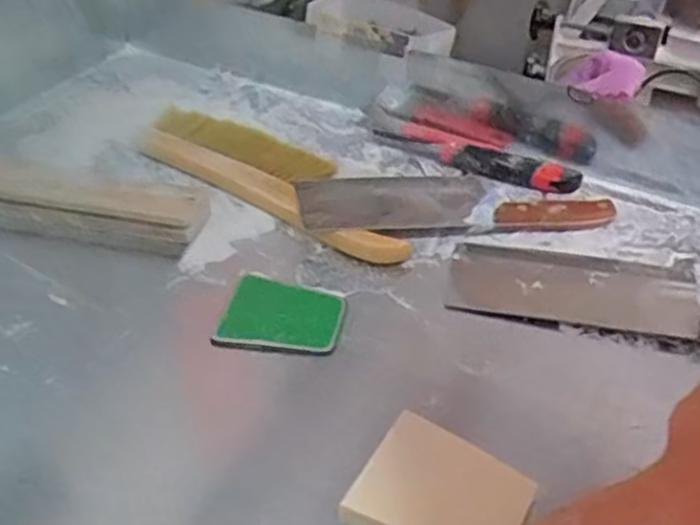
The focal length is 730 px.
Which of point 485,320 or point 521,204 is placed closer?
point 485,320

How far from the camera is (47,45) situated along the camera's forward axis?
89.2cm

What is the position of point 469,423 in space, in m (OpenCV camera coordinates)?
(0.087, 0.117, 0.534)

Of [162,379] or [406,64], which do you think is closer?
[162,379]

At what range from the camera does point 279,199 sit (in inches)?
28.31

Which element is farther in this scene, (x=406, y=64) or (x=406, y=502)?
(x=406, y=64)

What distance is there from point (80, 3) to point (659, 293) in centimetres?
74.2

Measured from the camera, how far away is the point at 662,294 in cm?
63.5

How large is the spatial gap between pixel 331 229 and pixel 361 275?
0.055m

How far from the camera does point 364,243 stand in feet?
2.189

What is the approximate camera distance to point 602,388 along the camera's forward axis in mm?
559

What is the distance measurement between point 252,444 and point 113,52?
0.653m

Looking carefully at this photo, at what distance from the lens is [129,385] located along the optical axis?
54.7 cm

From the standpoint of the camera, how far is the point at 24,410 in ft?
1.715

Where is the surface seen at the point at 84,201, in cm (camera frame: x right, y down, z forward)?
(-24.6, -5.6, 68.1)

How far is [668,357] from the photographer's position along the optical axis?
583 millimetres

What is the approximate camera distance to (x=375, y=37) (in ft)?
2.699

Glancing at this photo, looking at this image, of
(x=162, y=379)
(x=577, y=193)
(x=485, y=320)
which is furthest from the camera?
(x=577, y=193)

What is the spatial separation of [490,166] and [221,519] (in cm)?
48.2

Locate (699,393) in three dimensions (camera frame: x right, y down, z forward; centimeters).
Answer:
(16.8, 6.3, 35.2)

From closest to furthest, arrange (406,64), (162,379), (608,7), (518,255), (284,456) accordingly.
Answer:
(284,456)
(162,379)
(518,255)
(406,64)
(608,7)

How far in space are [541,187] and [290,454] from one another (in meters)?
0.416

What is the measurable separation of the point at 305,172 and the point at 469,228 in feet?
0.589
